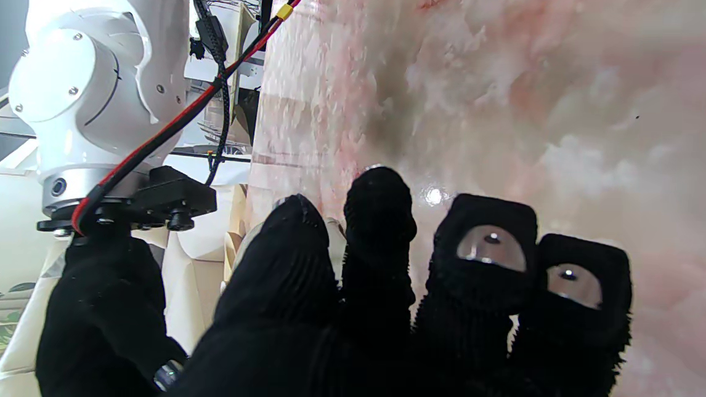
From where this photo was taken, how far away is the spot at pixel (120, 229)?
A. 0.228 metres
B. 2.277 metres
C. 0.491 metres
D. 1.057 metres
A
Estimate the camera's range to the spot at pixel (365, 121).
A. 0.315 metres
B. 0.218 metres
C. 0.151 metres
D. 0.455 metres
A
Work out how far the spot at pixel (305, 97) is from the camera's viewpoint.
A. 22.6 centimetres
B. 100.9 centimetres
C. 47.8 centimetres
C
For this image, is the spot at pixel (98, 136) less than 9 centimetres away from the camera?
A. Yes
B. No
B
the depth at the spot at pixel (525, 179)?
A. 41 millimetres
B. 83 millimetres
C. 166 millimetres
C
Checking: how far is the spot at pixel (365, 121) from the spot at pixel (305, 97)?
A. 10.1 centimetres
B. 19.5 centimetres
B
